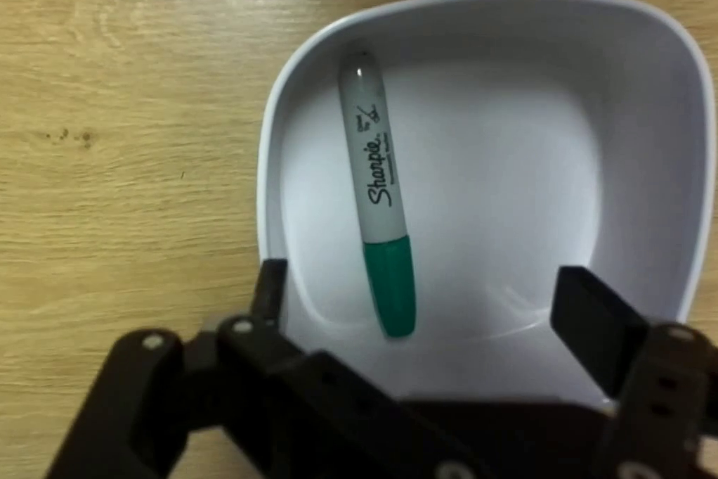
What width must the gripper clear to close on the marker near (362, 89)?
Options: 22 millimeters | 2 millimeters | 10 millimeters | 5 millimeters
22 millimeters
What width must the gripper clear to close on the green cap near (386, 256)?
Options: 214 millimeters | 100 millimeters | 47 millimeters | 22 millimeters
22 millimeters
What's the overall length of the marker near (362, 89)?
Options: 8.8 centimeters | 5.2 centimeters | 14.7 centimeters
14.7 centimeters
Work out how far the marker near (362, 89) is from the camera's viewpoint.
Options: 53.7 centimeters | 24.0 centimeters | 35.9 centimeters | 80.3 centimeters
24.0 centimeters
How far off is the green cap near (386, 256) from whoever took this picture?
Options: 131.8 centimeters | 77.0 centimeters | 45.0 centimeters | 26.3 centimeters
26.3 centimeters
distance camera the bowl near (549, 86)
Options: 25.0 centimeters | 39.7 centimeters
25.0 centimeters
